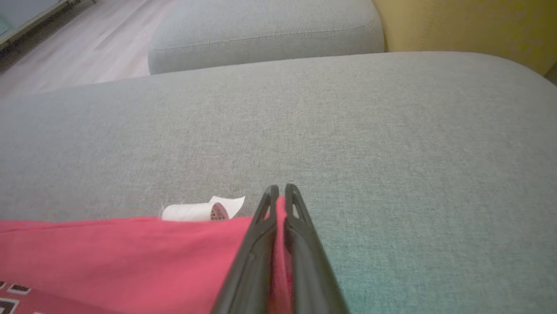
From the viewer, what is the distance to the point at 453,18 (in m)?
0.34

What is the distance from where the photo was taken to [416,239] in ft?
0.48

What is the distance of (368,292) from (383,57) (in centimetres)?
30.7

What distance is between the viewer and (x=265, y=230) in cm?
7.8

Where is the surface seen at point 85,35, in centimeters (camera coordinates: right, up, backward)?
(-151.3, 108.3, -159.6)

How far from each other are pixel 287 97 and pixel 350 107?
71 mm

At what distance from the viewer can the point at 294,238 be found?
7.4cm

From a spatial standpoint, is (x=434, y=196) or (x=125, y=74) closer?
(x=434, y=196)

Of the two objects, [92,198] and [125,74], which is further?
[125,74]

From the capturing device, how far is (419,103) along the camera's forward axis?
0.730 feet

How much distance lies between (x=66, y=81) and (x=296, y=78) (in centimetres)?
161.5

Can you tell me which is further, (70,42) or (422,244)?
(70,42)

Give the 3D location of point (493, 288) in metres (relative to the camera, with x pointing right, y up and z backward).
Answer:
(0.135, -0.072, -0.127)

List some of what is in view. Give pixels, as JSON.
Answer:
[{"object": "small rolled white tag", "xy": [196, 211]}]

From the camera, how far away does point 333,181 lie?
0.580 ft

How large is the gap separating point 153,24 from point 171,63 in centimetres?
147.0

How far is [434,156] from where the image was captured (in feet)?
0.60

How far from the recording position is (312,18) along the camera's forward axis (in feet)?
1.45
